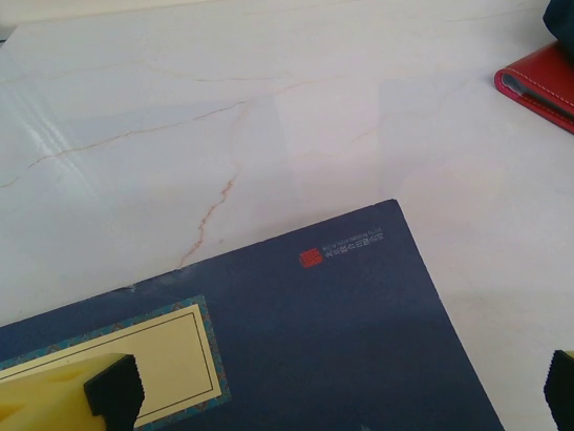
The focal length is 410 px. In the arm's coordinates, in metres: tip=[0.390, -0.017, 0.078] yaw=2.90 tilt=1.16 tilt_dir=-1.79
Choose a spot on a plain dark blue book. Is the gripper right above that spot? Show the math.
Plain dark blue book: at (316, 357)
Where the gripper would land: (352, 413)
Error right in the image ≈ -0.011 m
Error up in the image ≈ 0.016 m
Image right, in the arm's axes = (cos(yaw), sin(yaw)) = (cos(2.90), sin(2.90)) = (-0.971, 0.239)
Image up, in the arm's axes = (-sin(yaw), cos(yaw)) = (-0.239, -0.971)
Move = error right × image right + error up × image up = -0.011 × (-0.971, 0.239) + 0.016 × (-0.239, -0.971) = (0.007, -0.018) m
Goal = tip + move = (0.390, -0.017) + (0.007, -0.018) = (0.397, -0.035) m
Distance to move = √(0.007² + (-0.018)²) = 0.019 m
Lined up (within 0.02 m)? 0.019 < 0.02, so yes
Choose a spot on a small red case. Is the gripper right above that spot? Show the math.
Small red case: at (556, 91)
Where the gripper would land: (352, 413)
Error right in the image ≈ 0.116 m
Error up in the image ≈ 0.165 m
Image right, in the arm's axes = (cos(yaw), sin(yaw)) = (cos(2.90), sin(2.90)) = (-0.971, 0.239)
Image up, in the arm's axes = (-sin(yaw), cos(yaw)) = (-0.239, -0.971)
Move = error right × image right + error up × image up = 0.116 × (-0.971, 0.239) + 0.165 × (-0.239, -0.971) = (-0.152, -0.132) m
Goal = tip + move = (0.390, -0.017) + (-0.152, -0.132) = (0.238, -0.149) m
Distance to move = √((-0.152)² + (-0.132)²) = 0.201 m
Lined up (within 0.02 m)? 0.201 ≥ 0.02, so no
